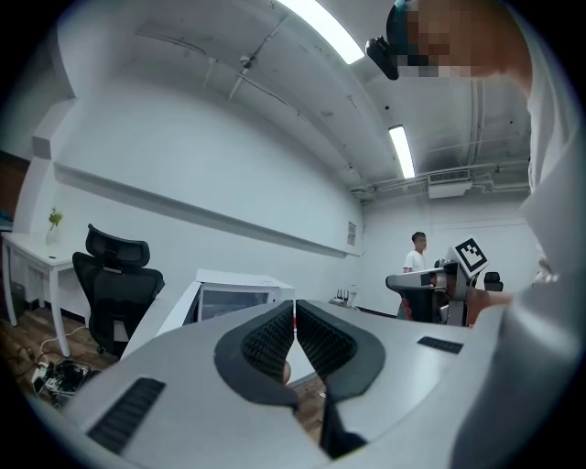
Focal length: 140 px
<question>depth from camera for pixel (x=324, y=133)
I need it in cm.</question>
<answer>187.5 cm</answer>
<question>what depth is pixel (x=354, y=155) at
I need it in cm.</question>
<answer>238.6 cm</answer>
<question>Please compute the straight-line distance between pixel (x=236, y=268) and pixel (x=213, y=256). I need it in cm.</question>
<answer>30.9 cm</answer>
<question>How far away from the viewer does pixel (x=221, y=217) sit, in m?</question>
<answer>1.475 m</answer>
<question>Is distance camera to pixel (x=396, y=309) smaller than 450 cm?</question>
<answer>Yes</answer>
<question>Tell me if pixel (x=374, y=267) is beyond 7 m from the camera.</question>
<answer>No</answer>
